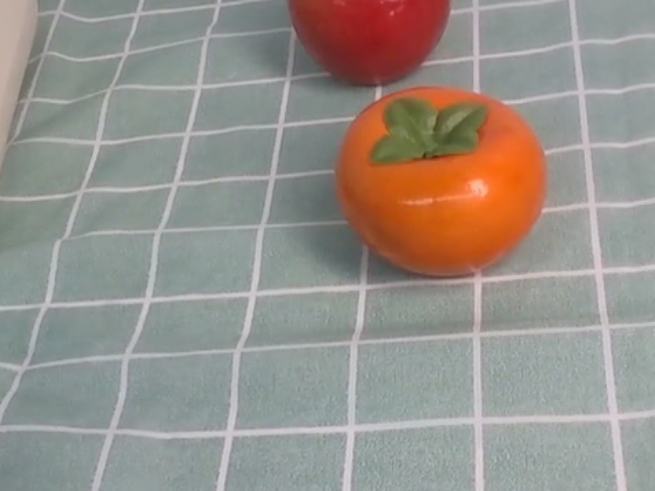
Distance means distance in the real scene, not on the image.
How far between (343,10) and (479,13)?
101 millimetres

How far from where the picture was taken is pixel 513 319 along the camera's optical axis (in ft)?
1.638

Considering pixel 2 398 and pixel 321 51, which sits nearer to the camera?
pixel 2 398

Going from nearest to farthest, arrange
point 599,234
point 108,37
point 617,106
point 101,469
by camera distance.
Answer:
point 101,469 < point 599,234 < point 617,106 < point 108,37

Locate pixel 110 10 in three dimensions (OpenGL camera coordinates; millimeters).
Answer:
(-128, 139, -739)

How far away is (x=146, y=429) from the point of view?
1.600ft

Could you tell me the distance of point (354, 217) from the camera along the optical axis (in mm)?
507

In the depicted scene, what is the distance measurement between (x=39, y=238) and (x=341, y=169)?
0.166 meters

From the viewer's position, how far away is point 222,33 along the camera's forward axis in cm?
69.8

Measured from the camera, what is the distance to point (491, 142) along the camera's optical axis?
49.4cm

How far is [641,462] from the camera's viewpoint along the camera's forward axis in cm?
44.0

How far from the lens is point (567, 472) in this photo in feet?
1.451

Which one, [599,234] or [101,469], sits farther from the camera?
[599,234]

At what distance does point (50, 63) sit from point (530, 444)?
384 millimetres

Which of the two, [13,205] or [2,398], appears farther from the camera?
[13,205]

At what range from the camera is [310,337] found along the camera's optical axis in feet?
1.679

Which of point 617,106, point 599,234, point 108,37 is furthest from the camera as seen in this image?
point 108,37

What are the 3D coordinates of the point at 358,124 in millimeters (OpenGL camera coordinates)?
(13, 50, -519)

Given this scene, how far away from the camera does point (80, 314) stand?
0.544m

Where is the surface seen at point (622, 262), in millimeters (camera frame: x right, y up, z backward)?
(119, -7, -514)

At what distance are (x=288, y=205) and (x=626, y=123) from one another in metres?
0.157

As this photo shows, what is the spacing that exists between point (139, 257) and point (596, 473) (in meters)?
0.231

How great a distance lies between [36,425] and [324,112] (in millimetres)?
224
